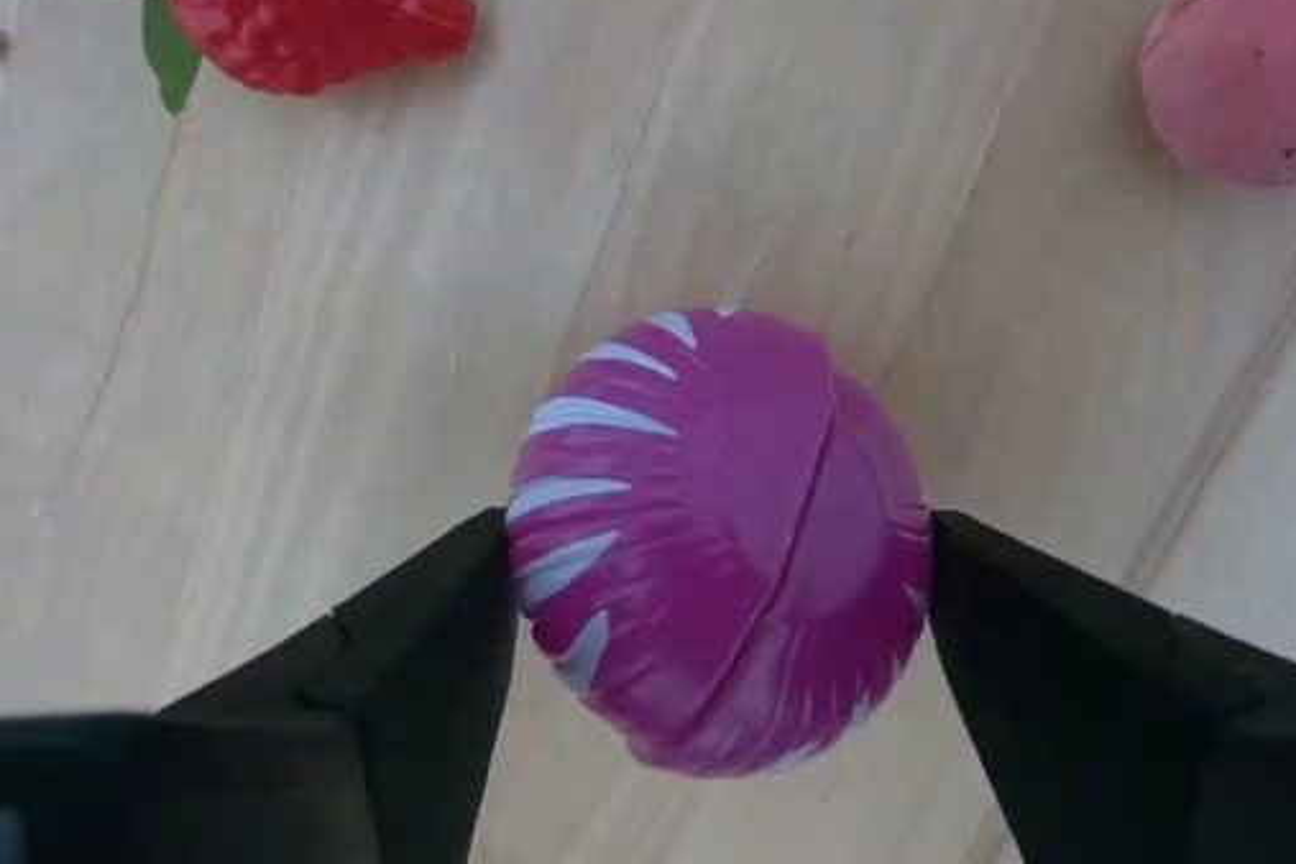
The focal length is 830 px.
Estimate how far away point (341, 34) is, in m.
0.102
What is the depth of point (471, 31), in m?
0.111
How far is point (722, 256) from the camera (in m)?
0.122
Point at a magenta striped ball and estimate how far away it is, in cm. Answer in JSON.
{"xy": [722, 517], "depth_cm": 8.7}
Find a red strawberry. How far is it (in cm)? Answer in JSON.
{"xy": [302, 16], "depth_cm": 9.9}
